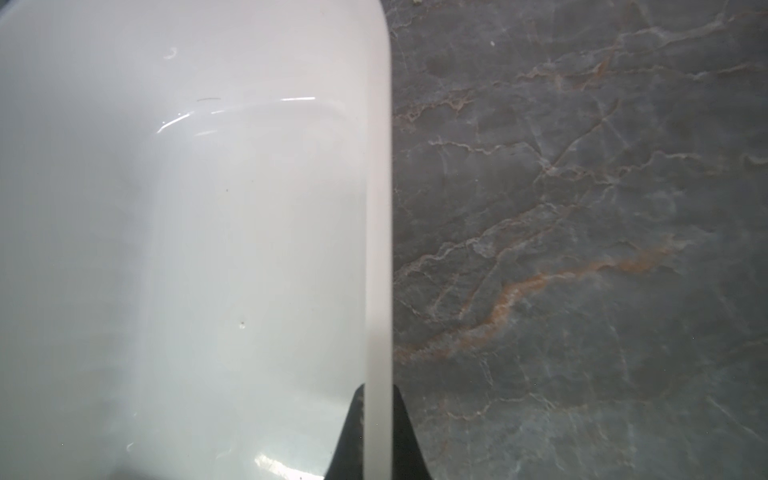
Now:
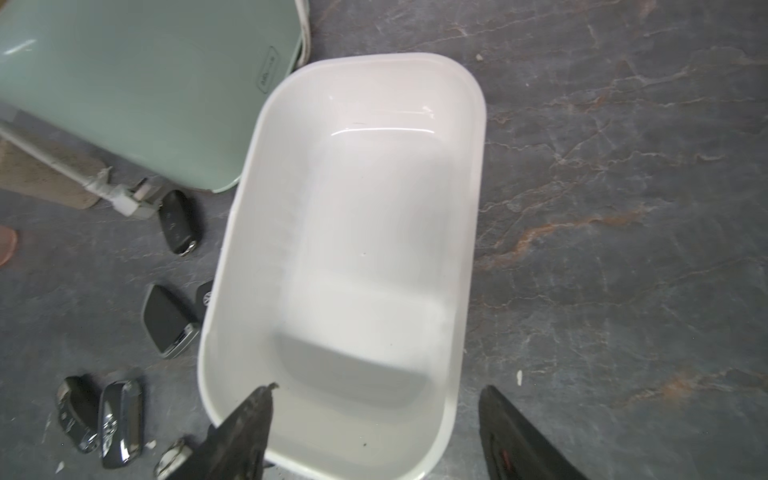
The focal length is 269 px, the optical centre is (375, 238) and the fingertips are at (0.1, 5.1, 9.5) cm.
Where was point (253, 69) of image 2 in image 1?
out of view
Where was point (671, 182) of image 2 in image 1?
[710, 200]
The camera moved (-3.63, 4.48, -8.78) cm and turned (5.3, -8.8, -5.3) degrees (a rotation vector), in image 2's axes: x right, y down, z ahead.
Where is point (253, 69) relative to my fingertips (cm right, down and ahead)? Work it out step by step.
Same point in image 1: out of view, so can't triangulate
Depth ≈ 23.3 cm
Right of the camera ≈ -10.6 cm
Down from the camera ≈ -13.7 cm
Offset = (right, down, depth) − fingertips = (-10.6, -13.7, 23.3) − (0.1, 5.1, 9.5) = (-10.7, -18.8, 13.8) cm
Between the fingers? no
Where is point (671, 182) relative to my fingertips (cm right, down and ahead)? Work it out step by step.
Same point in image 1: (710, 200)
Lens distortion: small
With the camera's turn undone = (710, 200) rotated by (-5.3, 8.8, 5.3) degrees = (841, 260)
Shift in x = 841 − 671 = 170 px
Pixels from centre = 841 − 375 = 466 px
Depth = (focal length × move right − pixels from centre × move ahead) / shift = (269 × (-3.63) − 466 × (-8.78)) / 170 = (-976.47 − (-4091.48)) / 170 = 3115.01 / 170 = 18.3 cm
Right of the camera ≈ 20.2 cm
Down from the camera ≈ -3.6 cm
Offset = (right, down, depth) − fingertips = (20.2, -3.6, 18.3) − (0.1, 5.1, 9.5) = (20.1, -8.7, 8.8) cm
Between the fingers? no
